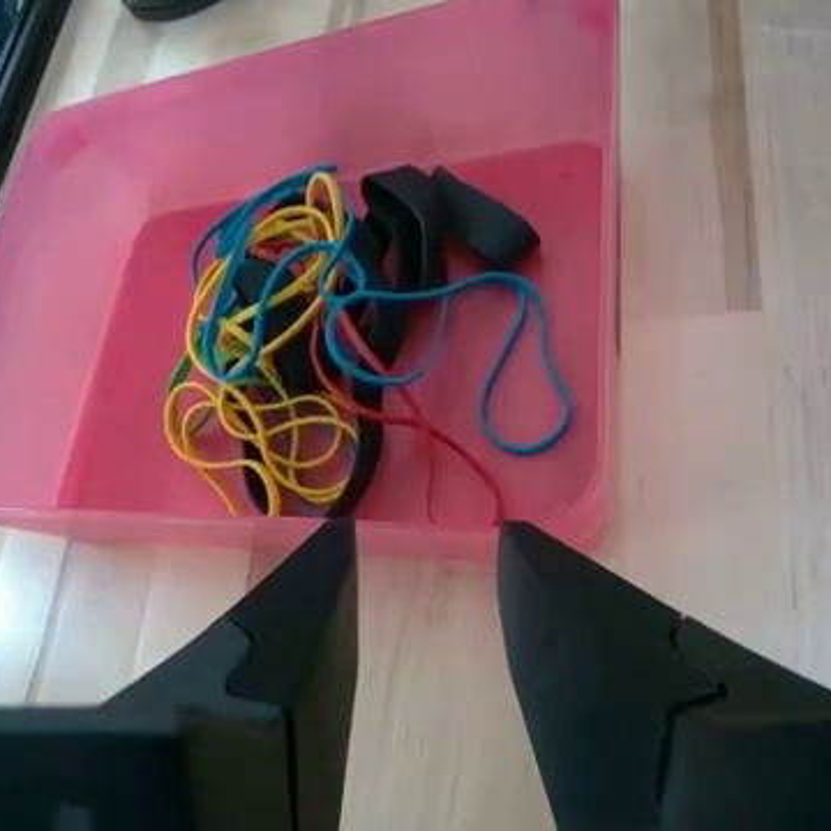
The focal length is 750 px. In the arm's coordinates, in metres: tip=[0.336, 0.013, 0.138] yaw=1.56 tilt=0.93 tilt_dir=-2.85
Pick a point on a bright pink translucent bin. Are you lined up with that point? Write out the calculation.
Bright pink translucent bin: at (465, 84)
Going straight down, the gripper lands at: (567, 702)
Gap right in the picture ≈ -0.001 m
Gap up in the picture ≈ 0.209 m
Picture right, in the arm's axes = (cos(yaw), sin(yaw)) = (cos(1.56), sin(1.56)) = (0.011, 1.000)
Picture up, in the arm's axes = (-sin(yaw), cos(yaw)) = (-1.000, 0.011)
Move = gap right × picture right + gap up × picture up = -0.001 × (0.011, 1.000) + 0.209 × (-1.000, 0.011) = (-0.209, 0.001) m
Target = tip + move = (0.336, 0.013) + (-0.209, 0.001) = (0.127, 0.014) m
Distance to move = √((-0.209)² + 0.001²) = 0.209 m
Lined up (within 0.02 m)? 0.209 ≥ 0.02, so no
